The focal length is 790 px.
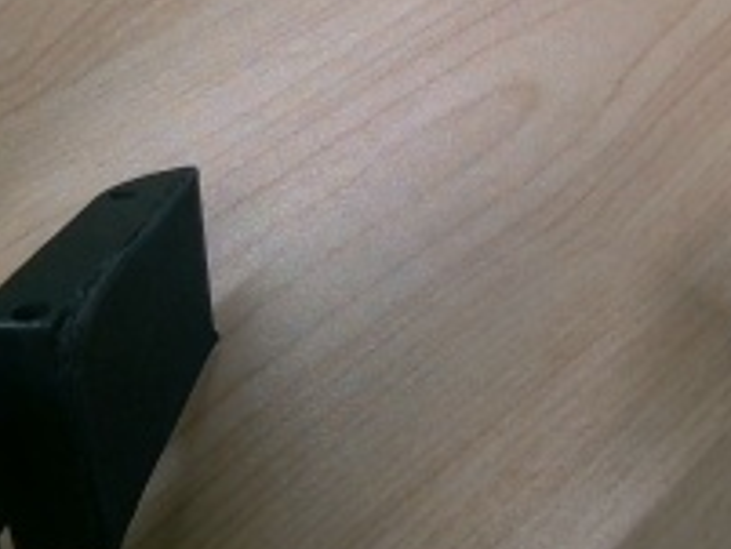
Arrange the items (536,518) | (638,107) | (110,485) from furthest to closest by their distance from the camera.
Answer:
(638,107)
(536,518)
(110,485)

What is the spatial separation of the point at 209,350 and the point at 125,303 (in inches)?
1.24

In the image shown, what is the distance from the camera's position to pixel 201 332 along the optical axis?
9.8 centimetres

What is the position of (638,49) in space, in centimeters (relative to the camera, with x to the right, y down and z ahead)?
(4.3, -3.6, 12.1)

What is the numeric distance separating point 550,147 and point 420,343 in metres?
0.04

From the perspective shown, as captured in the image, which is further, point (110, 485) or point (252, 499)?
point (252, 499)

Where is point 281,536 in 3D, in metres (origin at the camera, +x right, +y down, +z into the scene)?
(-0.010, 0.031, 0.097)

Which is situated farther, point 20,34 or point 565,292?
point 20,34

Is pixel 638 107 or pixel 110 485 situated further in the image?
pixel 638 107

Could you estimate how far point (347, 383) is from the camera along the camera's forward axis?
10.3cm

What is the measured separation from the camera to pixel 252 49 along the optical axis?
12.5cm

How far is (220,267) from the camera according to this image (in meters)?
0.11

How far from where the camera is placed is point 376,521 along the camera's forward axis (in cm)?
9.7

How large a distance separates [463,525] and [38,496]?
0.159ft

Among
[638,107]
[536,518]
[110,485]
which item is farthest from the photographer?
[638,107]

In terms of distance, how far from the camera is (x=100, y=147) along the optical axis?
0.392 ft

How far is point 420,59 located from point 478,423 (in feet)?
0.19

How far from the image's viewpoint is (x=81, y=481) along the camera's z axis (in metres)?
0.07

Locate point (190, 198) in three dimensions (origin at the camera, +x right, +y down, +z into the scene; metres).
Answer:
(-0.019, -0.009, 0.088)

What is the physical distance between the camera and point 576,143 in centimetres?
11.5

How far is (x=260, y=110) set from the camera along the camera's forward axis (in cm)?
12.1

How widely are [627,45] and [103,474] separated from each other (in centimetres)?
9.8
